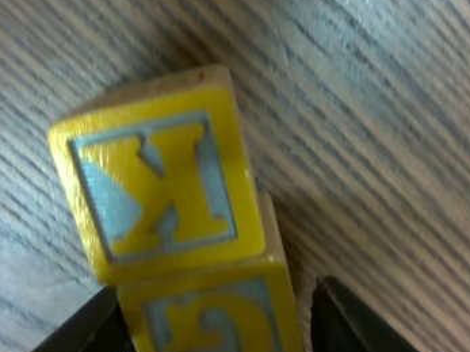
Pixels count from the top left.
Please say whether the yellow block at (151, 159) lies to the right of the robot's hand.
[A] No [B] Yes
[A] No
